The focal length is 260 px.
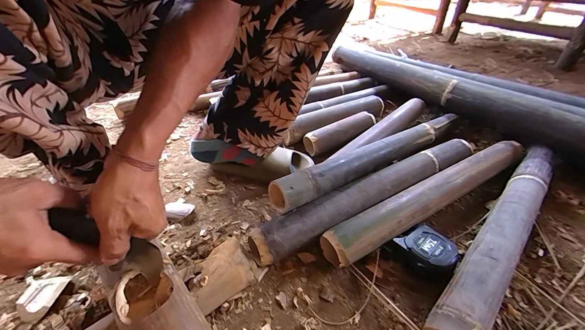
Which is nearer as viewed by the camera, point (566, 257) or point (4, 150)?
point (4, 150)

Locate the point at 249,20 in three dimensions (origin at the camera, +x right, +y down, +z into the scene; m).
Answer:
(-0.066, -0.223, 0.403)

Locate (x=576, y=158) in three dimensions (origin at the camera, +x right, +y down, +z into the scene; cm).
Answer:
(64.8, -1.6, 59.1)

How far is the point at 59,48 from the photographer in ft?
0.722

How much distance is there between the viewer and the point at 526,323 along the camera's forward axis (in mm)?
353

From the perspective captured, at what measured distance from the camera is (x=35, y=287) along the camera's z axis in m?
0.362

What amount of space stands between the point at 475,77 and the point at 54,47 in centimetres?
100.0

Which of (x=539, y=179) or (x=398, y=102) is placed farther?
(x=398, y=102)

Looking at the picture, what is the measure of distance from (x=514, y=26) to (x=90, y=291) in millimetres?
1812

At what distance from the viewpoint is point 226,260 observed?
1.205 ft

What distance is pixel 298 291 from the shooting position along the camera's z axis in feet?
1.255

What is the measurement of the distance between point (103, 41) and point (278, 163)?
1.130 feet

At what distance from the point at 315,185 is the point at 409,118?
0.413 metres

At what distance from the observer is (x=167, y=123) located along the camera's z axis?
26.2cm

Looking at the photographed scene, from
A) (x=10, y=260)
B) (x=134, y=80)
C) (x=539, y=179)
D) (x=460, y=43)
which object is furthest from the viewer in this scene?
(x=460, y=43)

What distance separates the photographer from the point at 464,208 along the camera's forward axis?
52.9cm

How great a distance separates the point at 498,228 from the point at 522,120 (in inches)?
14.60

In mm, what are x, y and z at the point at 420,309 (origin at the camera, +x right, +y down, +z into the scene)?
(181, 202, 365)

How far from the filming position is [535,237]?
1.513 ft

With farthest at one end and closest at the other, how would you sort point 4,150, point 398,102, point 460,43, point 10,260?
point 460,43 > point 398,102 > point 4,150 > point 10,260

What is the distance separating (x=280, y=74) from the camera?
1.616ft

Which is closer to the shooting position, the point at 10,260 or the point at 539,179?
the point at 10,260

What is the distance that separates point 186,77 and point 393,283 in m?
0.399
